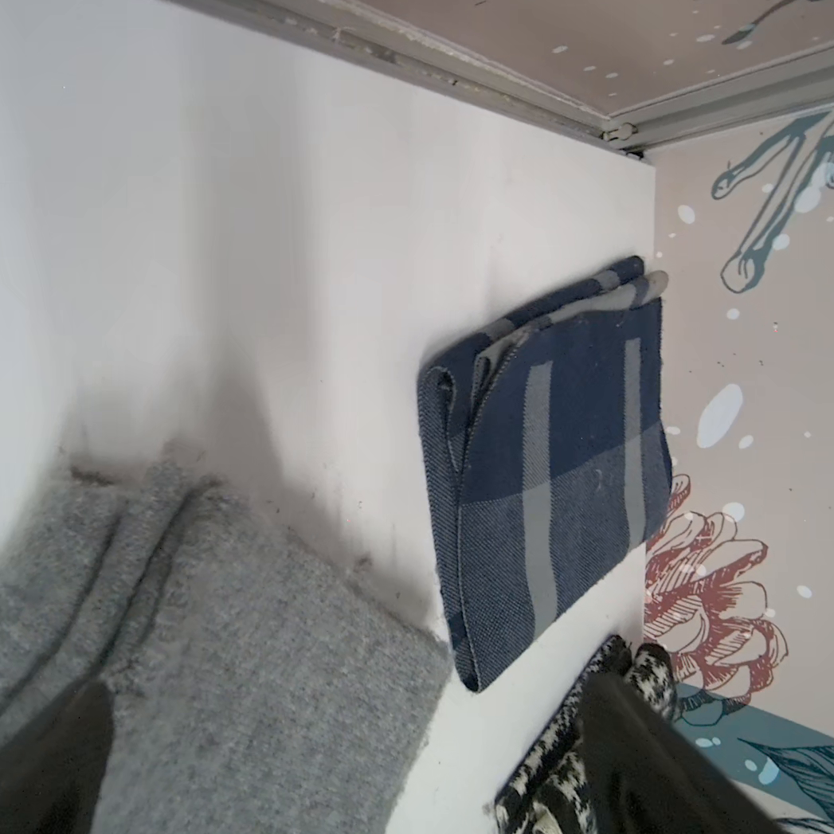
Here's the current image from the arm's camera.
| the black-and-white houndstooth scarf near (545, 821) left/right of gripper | Right |
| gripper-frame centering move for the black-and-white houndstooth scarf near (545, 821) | Right by 14.0 cm, then down by 33.9 cm |
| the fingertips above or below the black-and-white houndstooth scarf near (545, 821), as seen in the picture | Above |
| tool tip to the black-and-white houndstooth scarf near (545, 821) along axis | 15.0 cm |
